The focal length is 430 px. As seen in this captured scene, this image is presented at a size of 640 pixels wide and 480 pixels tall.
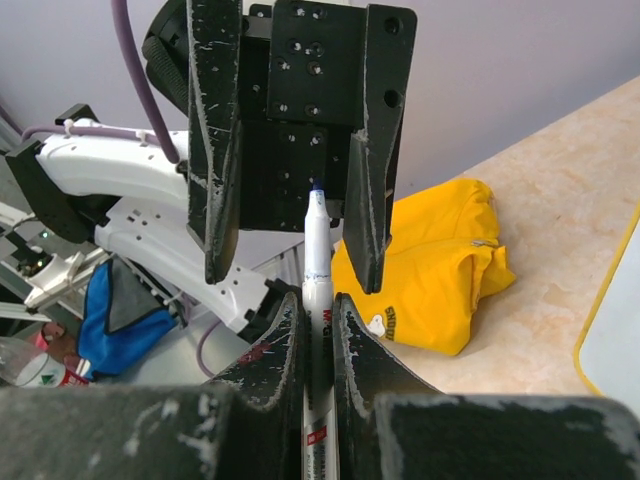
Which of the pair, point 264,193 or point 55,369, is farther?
point 55,369

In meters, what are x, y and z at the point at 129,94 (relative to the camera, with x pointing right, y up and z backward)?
(-0.290, 0.222, -0.668)

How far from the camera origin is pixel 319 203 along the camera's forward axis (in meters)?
0.14

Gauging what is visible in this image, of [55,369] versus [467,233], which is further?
[55,369]

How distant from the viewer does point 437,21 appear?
26.18 inches

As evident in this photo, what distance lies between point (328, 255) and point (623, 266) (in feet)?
1.07

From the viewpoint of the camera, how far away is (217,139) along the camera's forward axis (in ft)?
0.51

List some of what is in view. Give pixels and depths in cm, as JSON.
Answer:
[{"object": "white marker", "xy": [317, 251], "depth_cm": 13.4}, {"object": "yellow cloth", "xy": [433, 271], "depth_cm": 52.8}]

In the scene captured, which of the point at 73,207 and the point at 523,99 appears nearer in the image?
the point at 73,207

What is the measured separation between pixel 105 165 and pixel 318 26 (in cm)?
28.3

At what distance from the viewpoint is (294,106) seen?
0.637 ft

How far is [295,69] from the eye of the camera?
0.19 meters

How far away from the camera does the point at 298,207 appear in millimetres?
207

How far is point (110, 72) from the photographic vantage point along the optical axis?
64.8 centimetres

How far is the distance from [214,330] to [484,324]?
0.49 m

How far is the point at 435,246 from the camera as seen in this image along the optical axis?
55.0cm

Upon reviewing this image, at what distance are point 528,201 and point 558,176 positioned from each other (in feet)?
0.20

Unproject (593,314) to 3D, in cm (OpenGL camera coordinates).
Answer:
(24.6, -6.7, -37.6)
